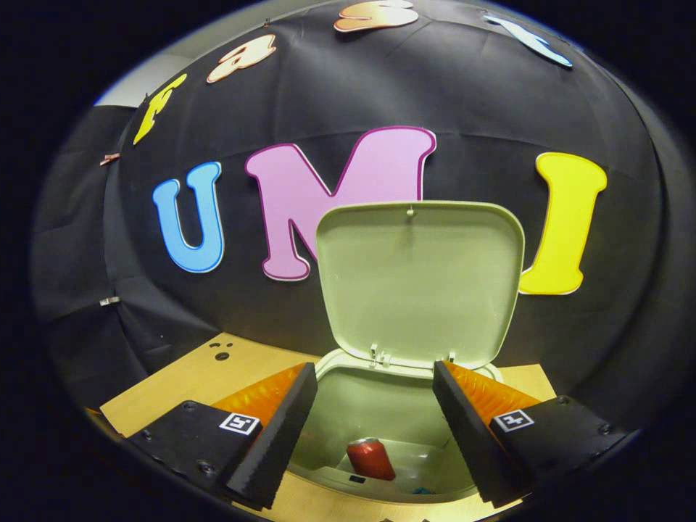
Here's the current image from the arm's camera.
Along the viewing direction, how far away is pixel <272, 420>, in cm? The depth is 7.2 centimetres.
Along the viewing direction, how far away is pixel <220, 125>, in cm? The depth is 37.7 centimetres.
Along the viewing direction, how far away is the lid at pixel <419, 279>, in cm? The depth is 19.1 centimetres.
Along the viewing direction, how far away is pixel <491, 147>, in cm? The depth is 25.6 centimetres.
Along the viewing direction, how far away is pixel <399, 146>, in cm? The depth is 30.0 centimetres.
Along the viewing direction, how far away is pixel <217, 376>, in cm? The depth is 53.2 centimetres.
